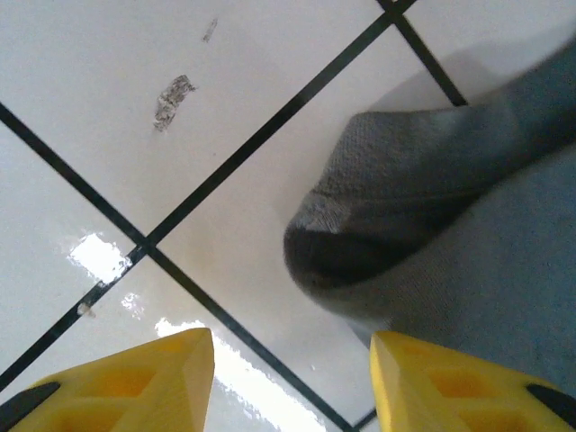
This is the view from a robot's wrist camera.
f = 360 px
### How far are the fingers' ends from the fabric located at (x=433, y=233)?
0.057 metres

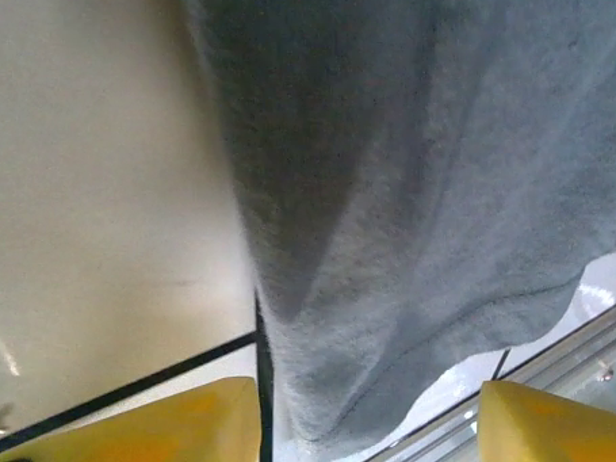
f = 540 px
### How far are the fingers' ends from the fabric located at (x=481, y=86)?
0.058 metres

